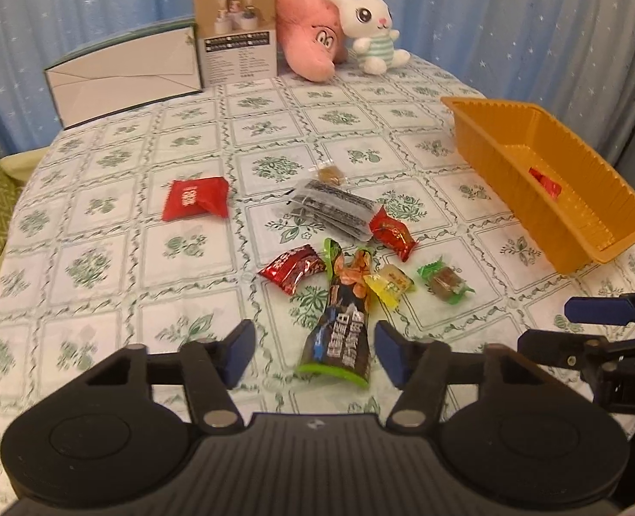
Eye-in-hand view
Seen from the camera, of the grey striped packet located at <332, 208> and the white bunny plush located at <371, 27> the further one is the white bunny plush.
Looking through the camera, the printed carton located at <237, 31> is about 42.2cm away.
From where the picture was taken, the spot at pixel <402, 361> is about 9.9cm away.
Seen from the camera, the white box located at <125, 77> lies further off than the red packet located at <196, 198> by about 12.4cm.
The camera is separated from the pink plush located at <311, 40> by 46.1cm.
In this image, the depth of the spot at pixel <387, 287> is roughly 22.1cm.
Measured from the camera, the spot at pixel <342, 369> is 18.4cm away.
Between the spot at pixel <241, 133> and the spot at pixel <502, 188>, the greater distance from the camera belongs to the spot at pixel <241, 133>.
